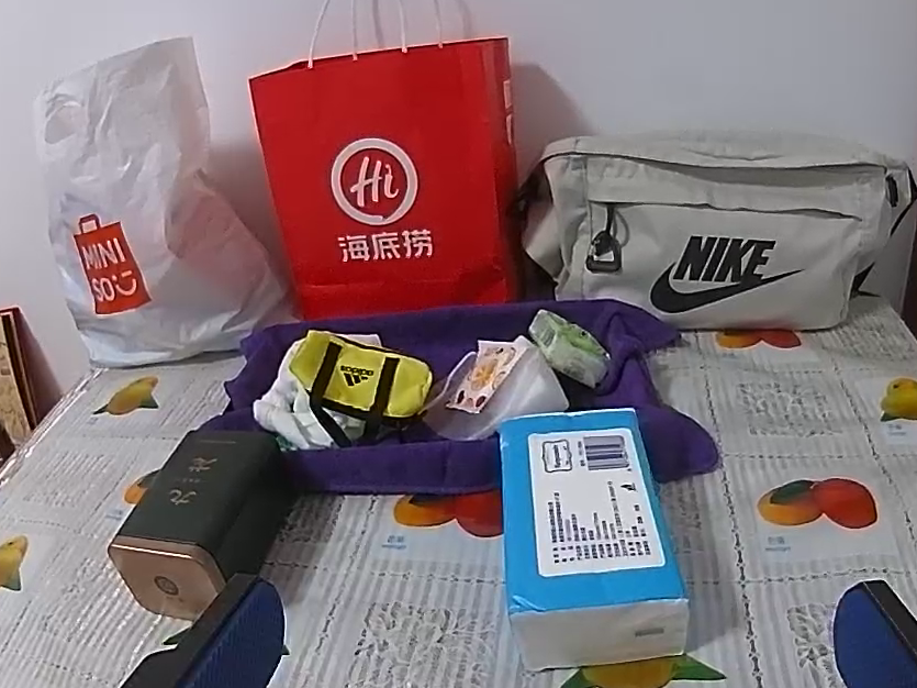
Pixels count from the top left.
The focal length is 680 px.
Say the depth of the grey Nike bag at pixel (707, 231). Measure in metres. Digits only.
0.593
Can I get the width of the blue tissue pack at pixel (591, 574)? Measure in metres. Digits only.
0.086
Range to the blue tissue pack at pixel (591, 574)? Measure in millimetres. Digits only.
328
